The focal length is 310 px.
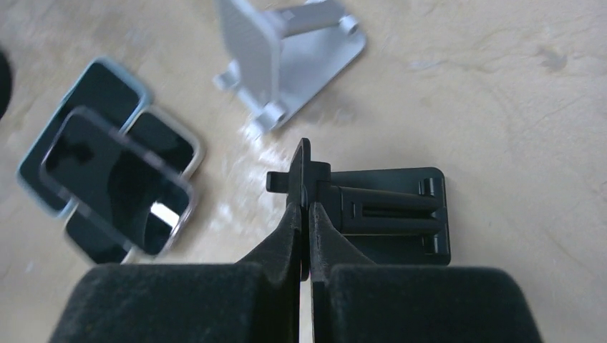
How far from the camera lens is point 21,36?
1.094ft

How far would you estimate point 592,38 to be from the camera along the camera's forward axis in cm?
22.5

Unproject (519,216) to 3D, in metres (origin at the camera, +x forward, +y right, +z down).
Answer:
(0.225, 0.154, 0.029)

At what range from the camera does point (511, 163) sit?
22.9 centimetres

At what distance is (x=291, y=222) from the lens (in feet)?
0.368

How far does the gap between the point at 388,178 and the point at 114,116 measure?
25.2 cm

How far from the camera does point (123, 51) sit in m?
0.306

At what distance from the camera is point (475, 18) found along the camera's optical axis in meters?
0.242

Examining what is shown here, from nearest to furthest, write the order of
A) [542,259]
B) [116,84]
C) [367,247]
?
[367,247] < [542,259] < [116,84]

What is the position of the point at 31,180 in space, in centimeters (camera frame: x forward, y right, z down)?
(30.0, -27.1, 0.4)

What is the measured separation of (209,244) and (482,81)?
0.259 meters

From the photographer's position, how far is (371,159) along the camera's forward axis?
0.819ft

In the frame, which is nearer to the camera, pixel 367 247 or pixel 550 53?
pixel 367 247

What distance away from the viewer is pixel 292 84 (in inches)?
10.50

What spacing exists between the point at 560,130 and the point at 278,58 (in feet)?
0.687

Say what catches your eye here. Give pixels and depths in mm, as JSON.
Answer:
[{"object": "black phone stand", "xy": [390, 214], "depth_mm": 179}]

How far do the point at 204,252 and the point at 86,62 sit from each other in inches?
9.14

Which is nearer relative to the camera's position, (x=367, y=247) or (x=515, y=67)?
(x=367, y=247)
